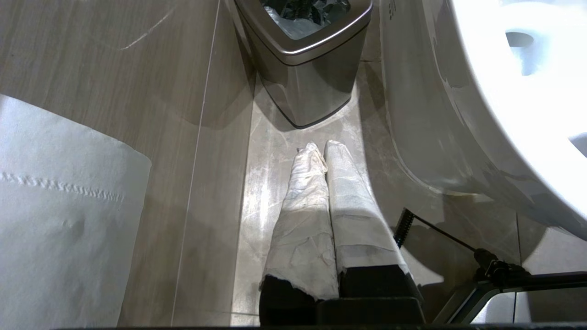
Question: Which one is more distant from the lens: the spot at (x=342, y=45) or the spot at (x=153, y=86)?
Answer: the spot at (x=342, y=45)

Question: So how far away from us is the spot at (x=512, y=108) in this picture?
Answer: roughly 275 mm

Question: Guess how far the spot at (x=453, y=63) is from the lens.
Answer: roughly 324 mm

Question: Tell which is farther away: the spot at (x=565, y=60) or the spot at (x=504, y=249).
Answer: the spot at (x=504, y=249)

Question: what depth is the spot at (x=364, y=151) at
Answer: roughly 749 mm

